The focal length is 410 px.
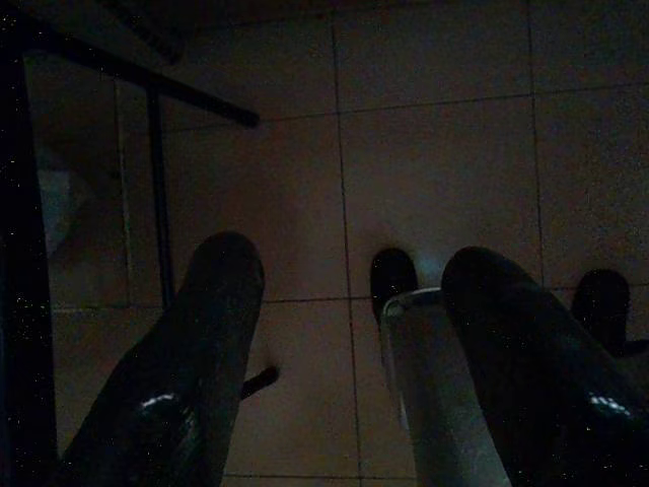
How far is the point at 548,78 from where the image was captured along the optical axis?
628 mm

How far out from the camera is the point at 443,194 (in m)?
0.658

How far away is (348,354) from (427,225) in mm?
250

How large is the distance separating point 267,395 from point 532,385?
2.319ft

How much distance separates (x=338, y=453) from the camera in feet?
2.299

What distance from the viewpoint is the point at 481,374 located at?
83 millimetres

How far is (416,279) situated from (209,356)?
0.622m

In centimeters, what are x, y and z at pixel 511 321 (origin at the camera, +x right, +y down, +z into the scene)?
(3.2, 1.3, 7.0)

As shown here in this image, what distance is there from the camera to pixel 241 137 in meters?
0.696

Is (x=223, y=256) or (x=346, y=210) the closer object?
(x=223, y=256)

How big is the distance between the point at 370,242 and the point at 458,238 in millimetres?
141

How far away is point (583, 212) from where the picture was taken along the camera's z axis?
631 millimetres

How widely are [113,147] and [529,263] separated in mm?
731

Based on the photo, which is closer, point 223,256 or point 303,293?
point 223,256

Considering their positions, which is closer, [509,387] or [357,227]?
[509,387]

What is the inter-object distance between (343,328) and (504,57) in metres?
0.499

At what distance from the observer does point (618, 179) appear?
0.622 metres

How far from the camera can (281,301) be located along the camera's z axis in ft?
2.306

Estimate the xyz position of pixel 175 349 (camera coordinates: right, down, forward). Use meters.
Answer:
(-0.023, 0.016, 0.062)

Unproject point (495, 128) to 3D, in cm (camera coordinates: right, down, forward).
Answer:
(26.2, -17.9, 64.2)

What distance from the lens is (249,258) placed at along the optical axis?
0.093 m
